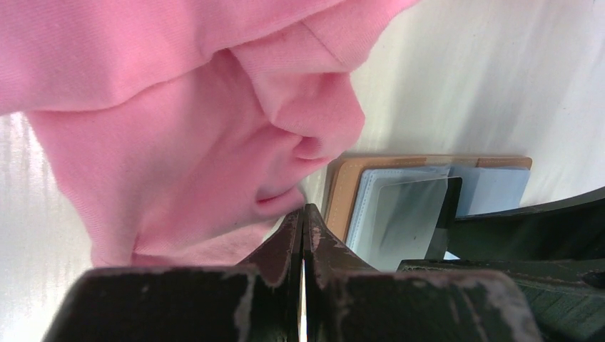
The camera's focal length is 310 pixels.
Does pixel (4,204) appear closer to the camera than pixel (434,73) in this picture? yes
Find the depth of pixel (16,256). Tell me briefly. The depth at pixel (16,256) is 10.7 centimeters.
Relative to the camera, is pixel (333,62) nearer than pixel (362,164)? yes
how far is it pixel (260,235) to pixel (434,73)
Answer in a sentence. A string stretched from pixel (260,235) to pixel (434,73) would measure 11.7 centimeters.
How far into the scene is pixel (534,231), counting from the camera? Tell me briefly. Pixel (534,231) sits 15.5 centimeters from the camera.
What's the spatial distance between pixel (362,164) and pixel (4,204)? Tell me briefly. Straight-line distance, pixel (362,164) to pixel (4,204): 13.4 centimeters.
